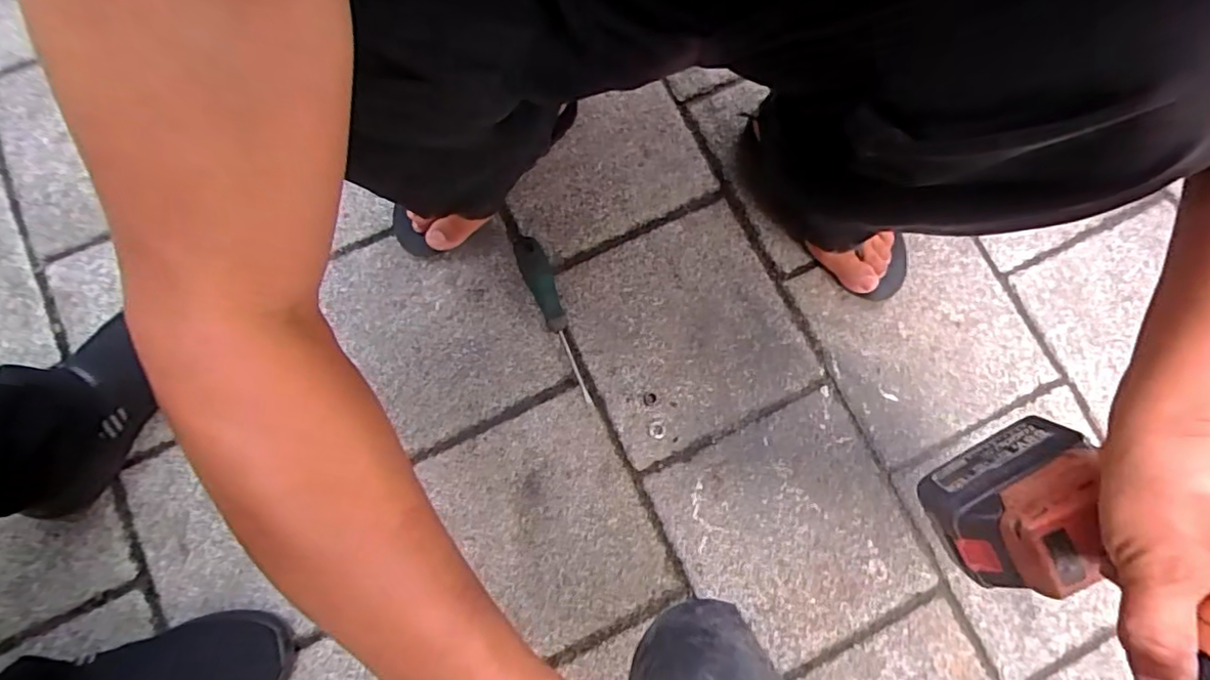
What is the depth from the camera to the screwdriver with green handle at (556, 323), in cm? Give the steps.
Opposite edges: (522, 235), (590, 404)
Physical size across the line of sight ≈ 20.8 cm
Size in pixels = √((590 - 522)² + (404 - 235)²) = 182 px
Focal length ≈ 580 px
Distance = focal length × physical size / size in pixels = 580 × 20.8 / 182 = 66.3 cm
